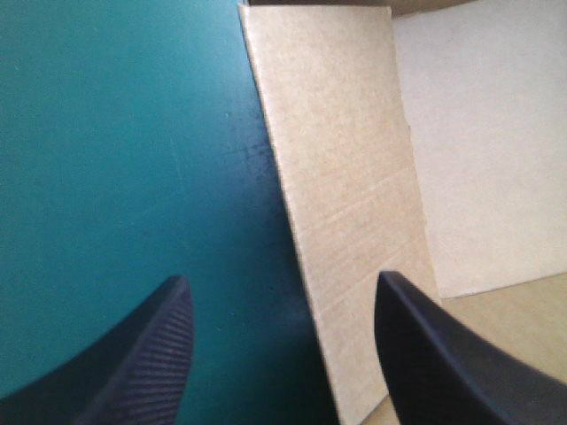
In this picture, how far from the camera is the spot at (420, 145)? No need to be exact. Approximately 0.27 meters
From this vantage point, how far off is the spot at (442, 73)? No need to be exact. Approximately 0.27 meters
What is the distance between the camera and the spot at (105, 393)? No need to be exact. Approximately 0.07 meters
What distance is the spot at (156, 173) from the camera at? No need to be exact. Approximately 0.28 meters
